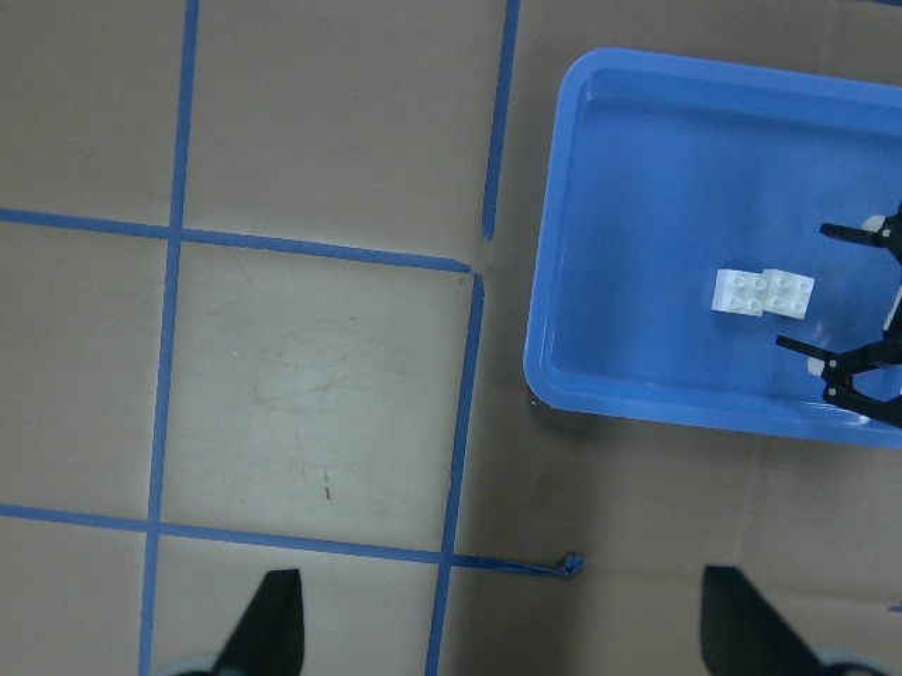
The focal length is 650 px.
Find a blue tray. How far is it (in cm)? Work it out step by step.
Location: (694, 168)
Opposite edges: (710, 425), (752, 68)
Size in the image = √((752 − 710)² + (425 − 68)²) = 359 px
Real size ≈ 26.4 cm
Depth = focal length × real size ÷ size in the image = 650 × 26.4 ÷ 359 = 47.8 cm
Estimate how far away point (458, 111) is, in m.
0.500
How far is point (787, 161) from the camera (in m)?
0.504
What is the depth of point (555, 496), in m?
0.531
